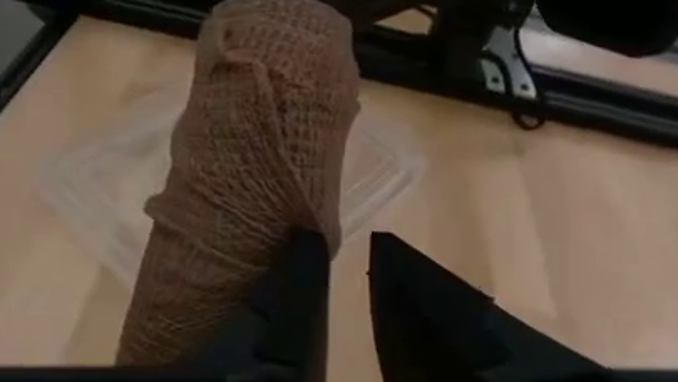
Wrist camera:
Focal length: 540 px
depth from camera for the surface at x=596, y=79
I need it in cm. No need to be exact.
59 cm
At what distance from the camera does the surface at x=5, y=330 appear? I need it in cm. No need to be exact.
28 cm
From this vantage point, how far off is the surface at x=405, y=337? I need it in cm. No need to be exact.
8 cm
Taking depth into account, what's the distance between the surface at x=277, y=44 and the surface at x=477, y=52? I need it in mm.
458 mm
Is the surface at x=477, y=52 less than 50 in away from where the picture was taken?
yes
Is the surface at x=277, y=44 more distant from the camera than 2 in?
yes
